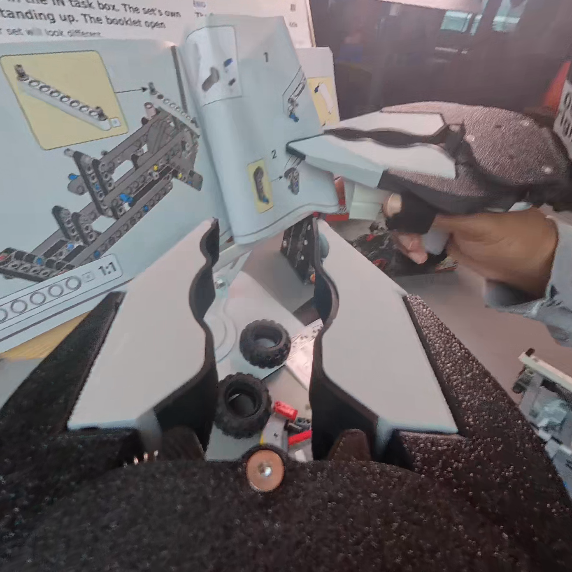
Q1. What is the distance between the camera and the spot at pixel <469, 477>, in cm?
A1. 6.0

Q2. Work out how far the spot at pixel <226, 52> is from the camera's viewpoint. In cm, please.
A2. 18.8

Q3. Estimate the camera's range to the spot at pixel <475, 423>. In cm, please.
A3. 6.7

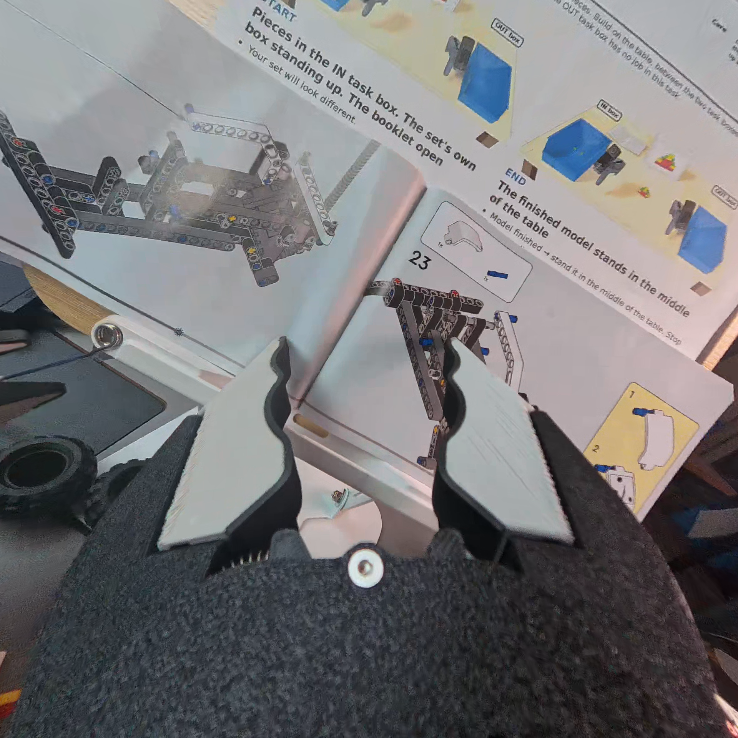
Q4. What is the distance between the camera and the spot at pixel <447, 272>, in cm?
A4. 15.0

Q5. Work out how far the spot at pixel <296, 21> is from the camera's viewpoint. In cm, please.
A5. 13.5

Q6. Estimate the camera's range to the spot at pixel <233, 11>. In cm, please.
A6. 13.3

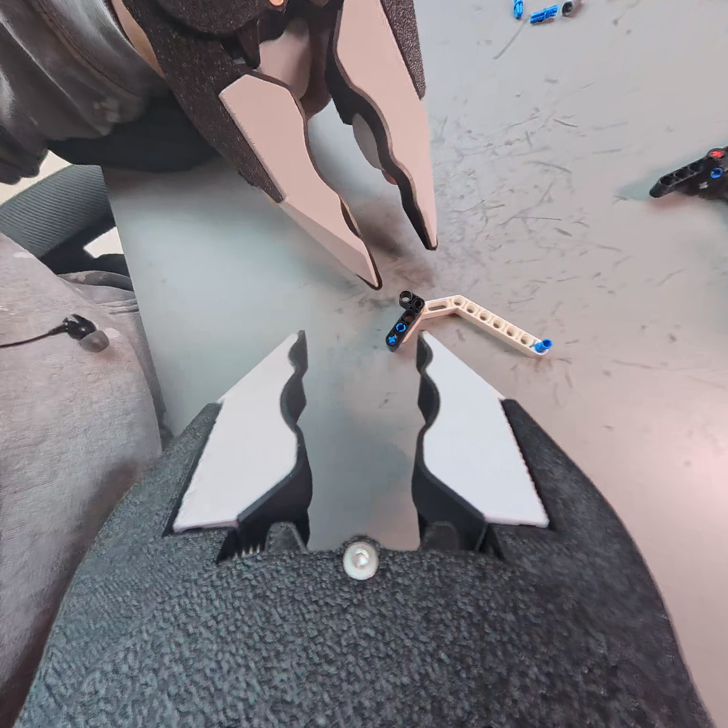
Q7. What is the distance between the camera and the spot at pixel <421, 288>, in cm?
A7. 18.2

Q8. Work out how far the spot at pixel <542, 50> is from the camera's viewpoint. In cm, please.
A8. 20.7

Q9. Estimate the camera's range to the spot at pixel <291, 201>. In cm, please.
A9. 13.6

